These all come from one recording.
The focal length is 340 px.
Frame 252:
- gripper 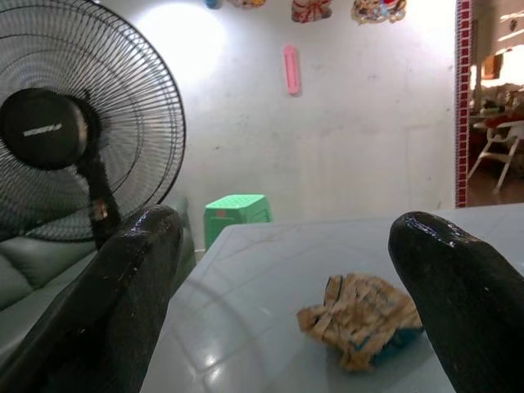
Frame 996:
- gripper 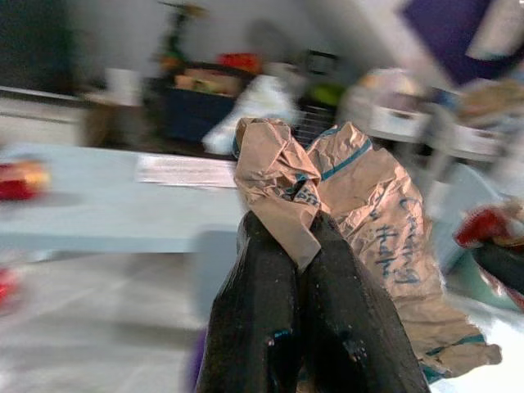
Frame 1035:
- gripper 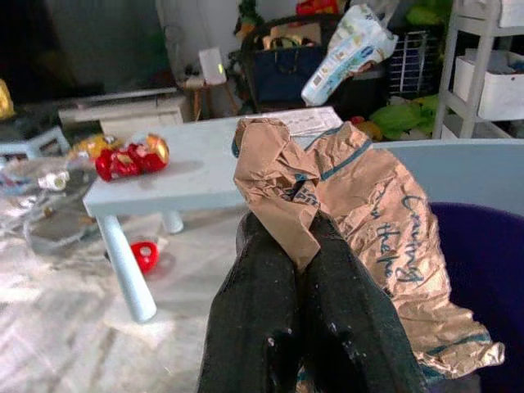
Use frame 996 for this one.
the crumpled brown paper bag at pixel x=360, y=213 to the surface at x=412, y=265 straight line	0.03 m.
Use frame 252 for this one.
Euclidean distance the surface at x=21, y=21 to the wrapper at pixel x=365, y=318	0.65 m.
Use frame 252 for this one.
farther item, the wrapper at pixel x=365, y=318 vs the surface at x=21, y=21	The surface at x=21, y=21.
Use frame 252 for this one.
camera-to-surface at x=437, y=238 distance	0.08 m.
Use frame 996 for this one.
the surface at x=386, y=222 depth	0.13 m.
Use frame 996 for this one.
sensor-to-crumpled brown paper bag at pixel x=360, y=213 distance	0.12 m.
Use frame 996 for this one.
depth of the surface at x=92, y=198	0.88 m.
